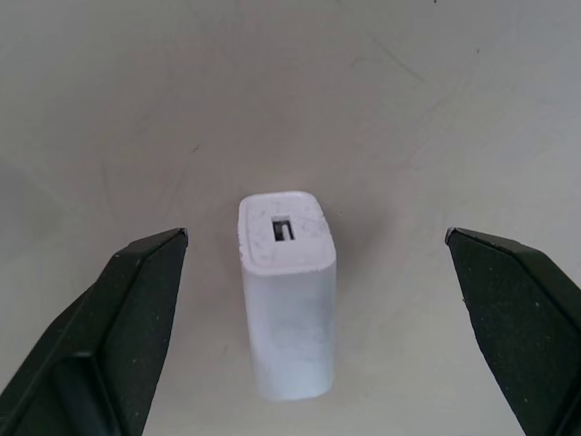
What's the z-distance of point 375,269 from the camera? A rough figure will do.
13 cm

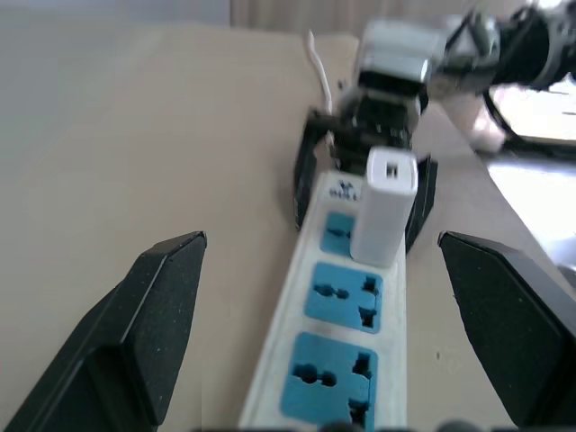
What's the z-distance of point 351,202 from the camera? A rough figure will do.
22 cm

